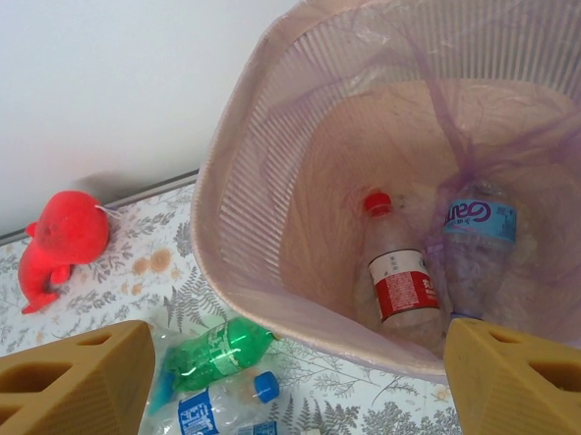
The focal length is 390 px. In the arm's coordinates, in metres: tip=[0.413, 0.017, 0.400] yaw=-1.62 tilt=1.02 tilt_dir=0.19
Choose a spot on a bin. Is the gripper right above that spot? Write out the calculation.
Bin: pixel (239, 210)
Where the gripper would land: (372, 370)
Gap right in the image: about -0.083 m
Gap up in the image: about 0.102 m
Image right, in the arm's axes = (cos(yaw), sin(yaw)) = (cos(-1.62), sin(-1.62)) = (-0.049, -0.999)
Image up, in the arm's axes = (-sin(yaw), cos(yaw)) = (0.999, -0.049)
Move = gap right * image right + gap up * image up = -0.083 * (-0.049, -0.999) + 0.102 * (0.999, -0.049) = (0.106, 0.078) m
Target = tip + move = (0.413, 0.017) + (0.106, 0.078) = (0.519, 0.095) m
Distance to move = sqrt(0.106^2 + 0.078^2) = 0.132 m
Lined up (within 0.02 m)? 0.132 >= 0.02, so no
